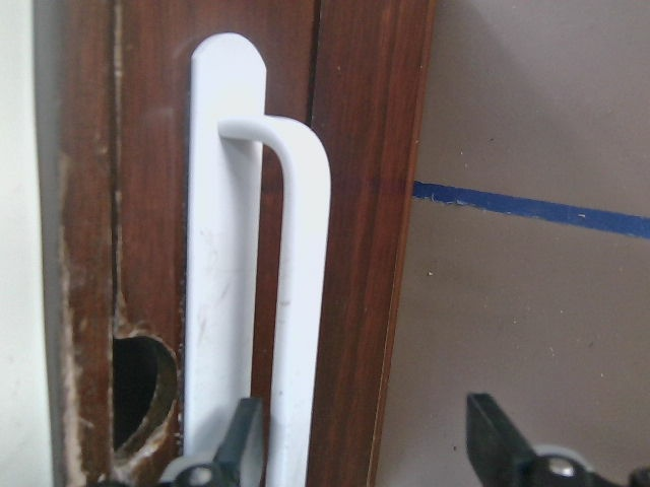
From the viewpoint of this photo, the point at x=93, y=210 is 0.11 m away.
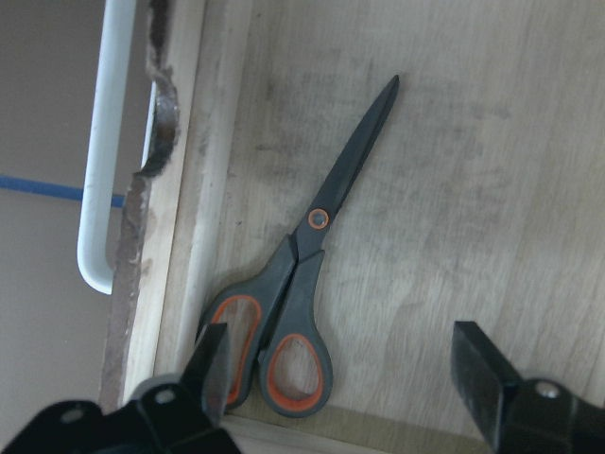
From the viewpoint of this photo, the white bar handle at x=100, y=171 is 0.21 m away.
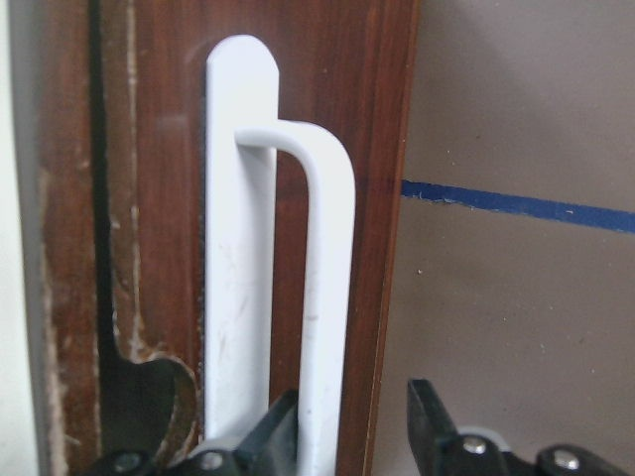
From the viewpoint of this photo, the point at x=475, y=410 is 0.27 m away.
